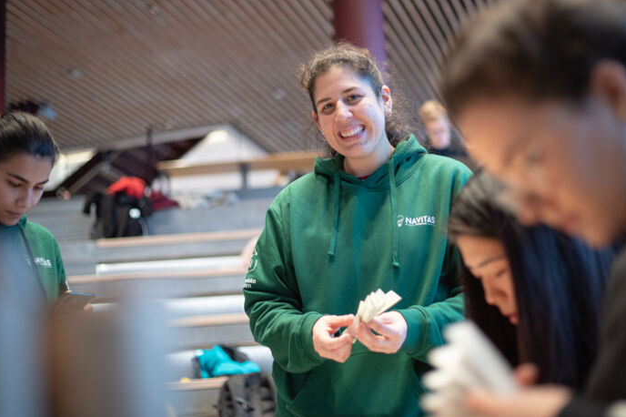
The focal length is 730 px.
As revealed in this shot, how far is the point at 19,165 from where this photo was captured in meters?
2.00

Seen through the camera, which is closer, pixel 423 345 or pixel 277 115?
pixel 423 345

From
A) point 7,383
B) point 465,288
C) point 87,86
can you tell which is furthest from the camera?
point 87,86

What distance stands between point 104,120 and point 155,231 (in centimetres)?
573

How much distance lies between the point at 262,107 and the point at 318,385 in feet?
32.7

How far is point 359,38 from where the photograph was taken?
6393mm

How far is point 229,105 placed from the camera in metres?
11.3

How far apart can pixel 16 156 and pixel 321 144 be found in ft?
2.84

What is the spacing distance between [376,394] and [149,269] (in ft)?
12.3

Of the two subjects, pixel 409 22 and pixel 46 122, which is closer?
pixel 409 22

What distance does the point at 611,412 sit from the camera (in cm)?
65

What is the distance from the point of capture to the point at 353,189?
72.9 inches

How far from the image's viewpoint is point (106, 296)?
2.31 ft

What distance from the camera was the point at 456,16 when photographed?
8756mm

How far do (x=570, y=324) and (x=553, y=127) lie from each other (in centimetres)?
43

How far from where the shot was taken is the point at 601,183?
68 centimetres

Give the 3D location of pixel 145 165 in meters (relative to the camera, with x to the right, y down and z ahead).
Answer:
(-2.98, -0.77, 12.87)

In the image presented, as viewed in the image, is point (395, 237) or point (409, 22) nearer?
point (395, 237)

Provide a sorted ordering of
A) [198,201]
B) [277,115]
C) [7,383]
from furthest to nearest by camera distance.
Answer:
[277,115]
[198,201]
[7,383]

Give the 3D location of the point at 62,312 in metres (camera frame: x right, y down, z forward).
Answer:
(-0.24, 0.10, 0.68)

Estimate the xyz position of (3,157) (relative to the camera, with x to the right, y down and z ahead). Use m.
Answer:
(-0.86, -0.14, 2.00)

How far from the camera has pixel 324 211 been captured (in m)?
1.84

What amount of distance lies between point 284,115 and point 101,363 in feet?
36.9
